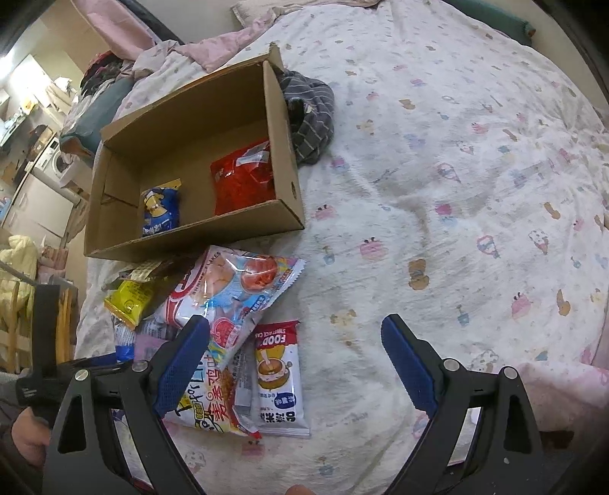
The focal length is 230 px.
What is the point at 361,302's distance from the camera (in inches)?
7.37

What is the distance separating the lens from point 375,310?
181 millimetres

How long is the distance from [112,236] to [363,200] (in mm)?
345

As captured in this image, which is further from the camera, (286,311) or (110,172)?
(110,172)

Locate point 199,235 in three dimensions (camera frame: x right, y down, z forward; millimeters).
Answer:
(-89, -17, 206)

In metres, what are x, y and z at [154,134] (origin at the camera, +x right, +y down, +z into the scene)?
(-0.207, -0.176, 0.268)

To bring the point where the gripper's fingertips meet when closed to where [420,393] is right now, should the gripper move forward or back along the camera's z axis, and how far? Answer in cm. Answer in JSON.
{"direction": "back", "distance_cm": 6.7}

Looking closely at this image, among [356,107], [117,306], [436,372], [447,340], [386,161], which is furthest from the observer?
[356,107]

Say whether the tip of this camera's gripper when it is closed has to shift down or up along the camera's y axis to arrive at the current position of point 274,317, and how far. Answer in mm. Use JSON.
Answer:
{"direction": "down", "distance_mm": 22}

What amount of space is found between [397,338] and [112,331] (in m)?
0.376

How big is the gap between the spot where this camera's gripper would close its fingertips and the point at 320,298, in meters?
0.076

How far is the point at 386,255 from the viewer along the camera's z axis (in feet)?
0.653

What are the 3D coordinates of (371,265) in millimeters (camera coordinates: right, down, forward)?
(68, 11, 199)

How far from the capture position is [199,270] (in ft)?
0.630

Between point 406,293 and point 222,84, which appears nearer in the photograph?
point 406,293

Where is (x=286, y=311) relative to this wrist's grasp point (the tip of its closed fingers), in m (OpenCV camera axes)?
(-0.009, 0.016, 0.080)

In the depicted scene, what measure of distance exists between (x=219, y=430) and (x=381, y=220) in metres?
0.232

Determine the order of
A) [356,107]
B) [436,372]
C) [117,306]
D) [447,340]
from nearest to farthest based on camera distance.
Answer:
1. [436,372]
2. [447,340]
3. [117,306]
4. [356,107]

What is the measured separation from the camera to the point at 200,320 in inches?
3.99

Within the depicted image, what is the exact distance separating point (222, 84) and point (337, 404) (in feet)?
1.129

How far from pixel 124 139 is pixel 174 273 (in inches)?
9.19

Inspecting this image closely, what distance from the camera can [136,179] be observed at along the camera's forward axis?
325mm

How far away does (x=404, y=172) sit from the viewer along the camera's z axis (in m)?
0.228

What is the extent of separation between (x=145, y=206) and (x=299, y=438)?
1.029 ft

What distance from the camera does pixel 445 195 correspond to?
0.646 feet

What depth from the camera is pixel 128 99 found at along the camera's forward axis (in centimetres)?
42.6

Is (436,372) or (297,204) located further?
(297,204)
